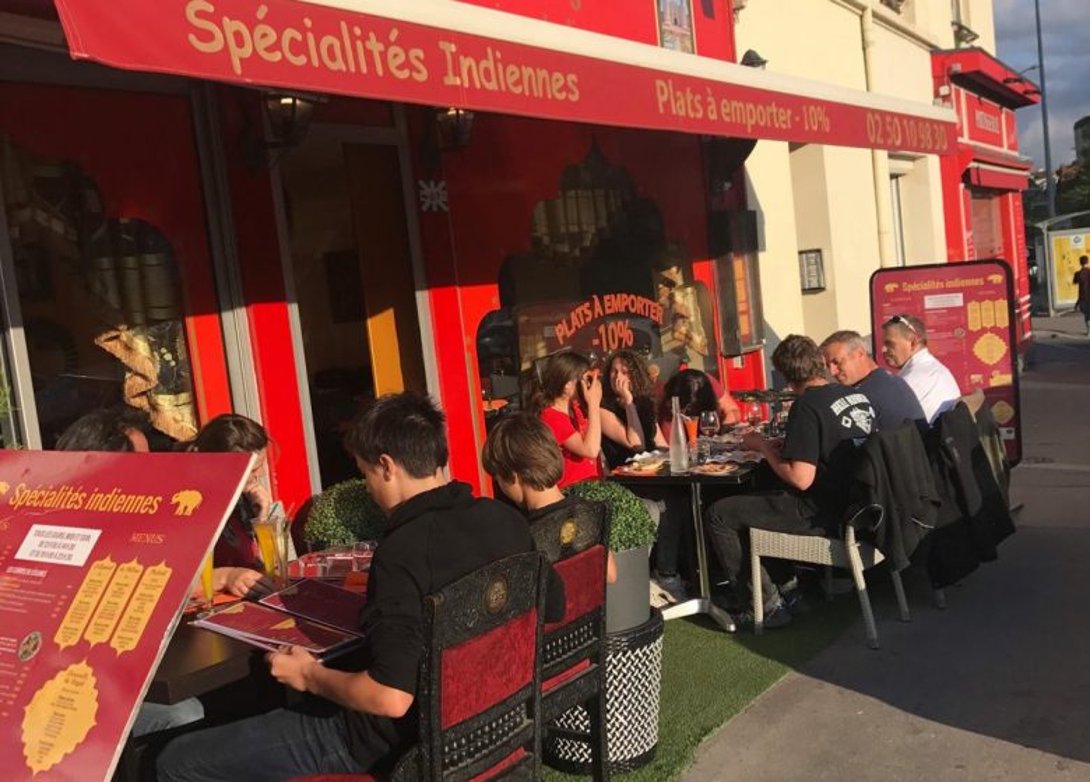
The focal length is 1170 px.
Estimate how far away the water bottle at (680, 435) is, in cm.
555.1
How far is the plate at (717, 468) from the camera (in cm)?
553.9
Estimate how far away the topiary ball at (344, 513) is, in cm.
490.6
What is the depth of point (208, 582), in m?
3.38
